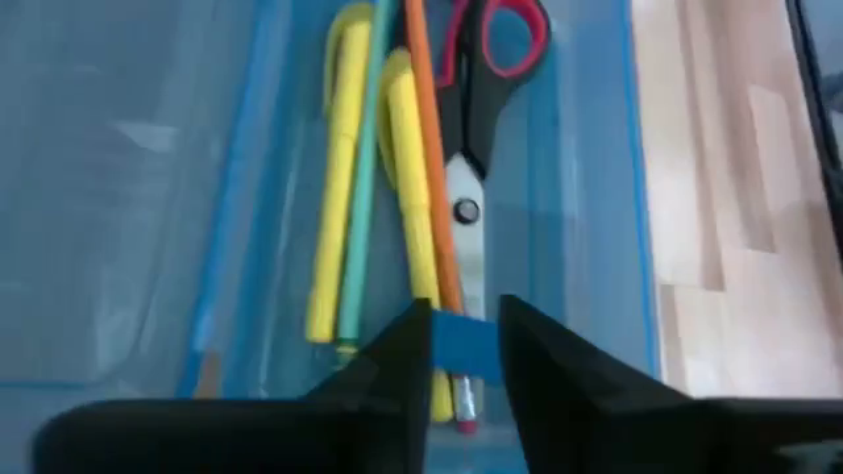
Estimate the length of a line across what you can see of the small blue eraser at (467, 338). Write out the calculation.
True size: about 2.1 cm
Endpoints: (467, 316), (467, 375)
Apparent size = 375 - 316 = 59 px
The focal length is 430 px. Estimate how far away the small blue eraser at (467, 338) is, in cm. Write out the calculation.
Distance from the camera = focal length * true size / apparent size = 430 * 2.1 / 59 = 15.3 cm
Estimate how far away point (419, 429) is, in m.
0.076
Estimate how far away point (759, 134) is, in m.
0.263
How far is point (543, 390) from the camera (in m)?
0.076
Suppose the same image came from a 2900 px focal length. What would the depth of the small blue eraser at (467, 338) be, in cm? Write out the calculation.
Distance from the camera = focal length * true size / apparent size = 2900 * 2.1 / 59 = 103.2 cm
